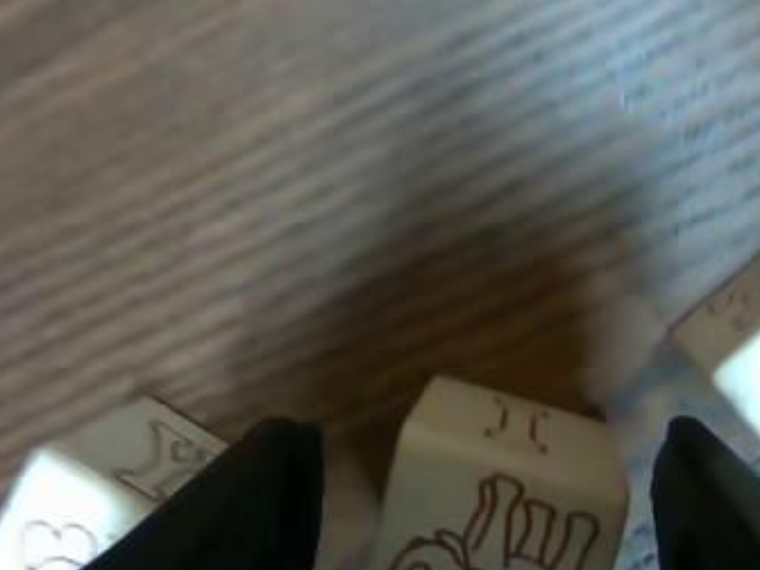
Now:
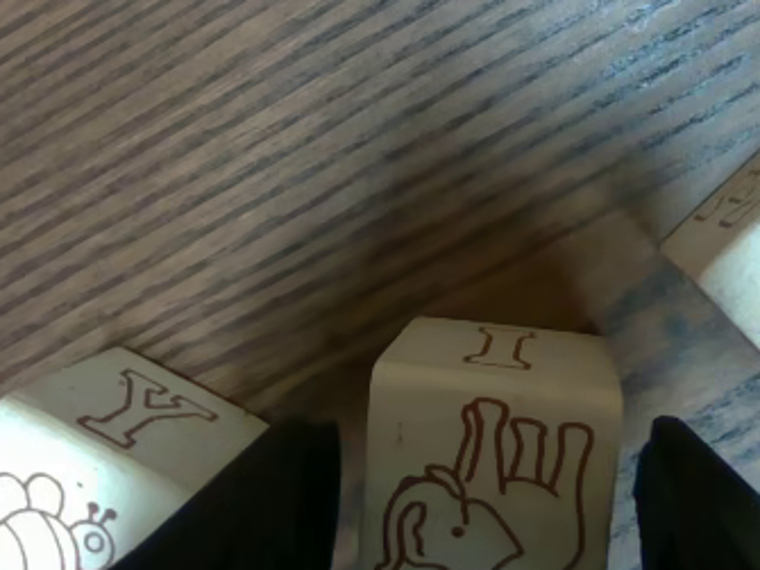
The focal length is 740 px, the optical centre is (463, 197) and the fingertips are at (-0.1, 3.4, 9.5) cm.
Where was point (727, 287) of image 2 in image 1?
[739, 386]
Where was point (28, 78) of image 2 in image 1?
[78, 134]
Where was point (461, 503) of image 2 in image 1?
out of view
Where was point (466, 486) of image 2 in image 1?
[471, 555]
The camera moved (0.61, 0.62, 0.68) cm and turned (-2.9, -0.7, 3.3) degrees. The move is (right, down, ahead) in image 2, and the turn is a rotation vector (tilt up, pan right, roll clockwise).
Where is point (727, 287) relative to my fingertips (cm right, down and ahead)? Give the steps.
In image 1: (739, 386)
Lens distortion: small
Without the rotation = (739, 386) rotated by (2.9, 0.7, -3.3) degrees = (756, 331)
Shift in y = 331 - 287 = 44 px
Pixels from centre = 331 - 197 = 134 px
Depth = (focal length * move down - pixels from centre * move ahead) / shift = (740 * 0.62 - 134 * 0.68) / 44 = (458.8 - 91.12) / 44 = 367.68 / 44 = 8.4 cm
Right of the camera = (x - centre x) * depth / focal length = (727 - 463) * 8.4 / 740 = 3.0 cm
Down from the camera = (y - centre y) * depth / focal length = (287 - 197) * 8.4 / 740 = 1.0 cm
Offset = (right, down, depth) - fingertips = (3.0, 1.0, 8.4) - (-0.1, 3.4, 9.5) = (3.1, -2.4, -1.1) cm
Between the fingers? no
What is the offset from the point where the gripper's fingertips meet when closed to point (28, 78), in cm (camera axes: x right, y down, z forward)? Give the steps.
In image 1: (78, 134)
Lens distortion: small
Without the rotation = (78, 134) rotated by (2.9, 0.7, -3.3) degrees = (84, 119)
Shift in x = 84 - 28 = 56 px
Pixels from centre = 84 - 463 = -379 px
Depth = (focal length * move right - pixels from centre * move ahead) / shift = (740 * 0.61 - (-379) * 0.68) / 56 = (451.4 - (-257.72)) / 56 = 709.12 / 56 = 12.7 cm
Right of the camera = (x - centre x) * depth / focal length = (28 - 463) * 12.7 / 740 = -7.5 cm
Down from the camera = (y - centre y) * depth / focal length = (78 - 197) * 12.7 / 740 = -2.0 cm
Offset = (right, down, depth) - fingertips = (-7.5, -2.0, 12.7) - (-0.1, 3.4, 9.5) = (-7.4, -5.4, 3.2) cm
Between the fingers? no
